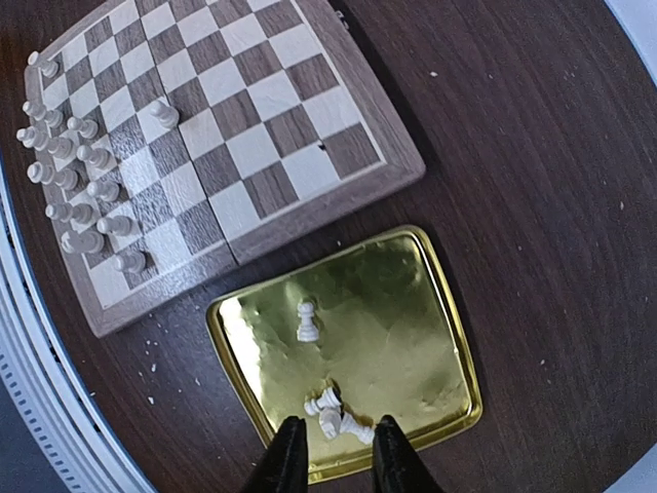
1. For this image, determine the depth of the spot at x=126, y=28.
roughly 23 cm
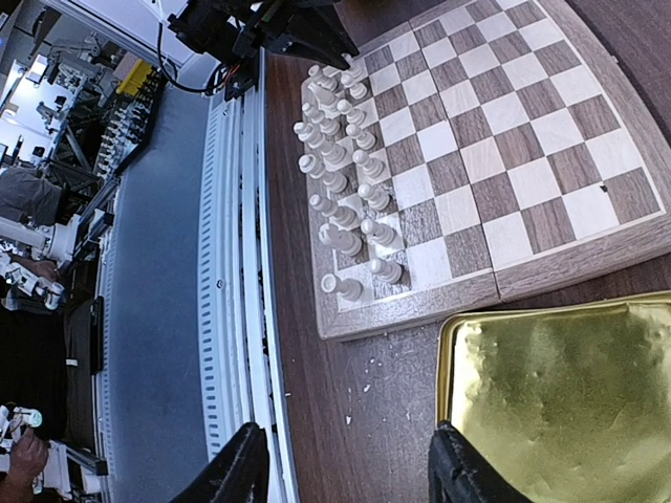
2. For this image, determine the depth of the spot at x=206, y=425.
roughly 36 cm
